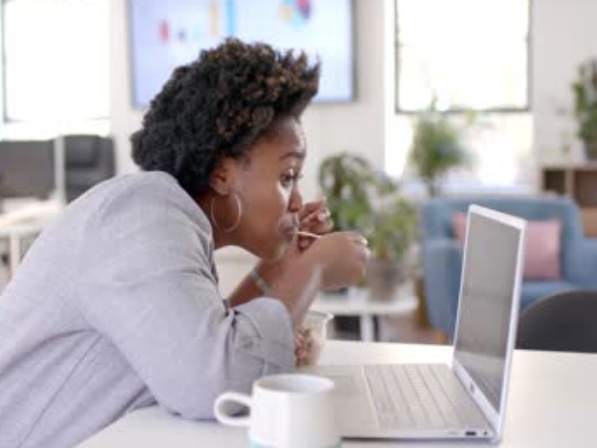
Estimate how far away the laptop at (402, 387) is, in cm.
108.6
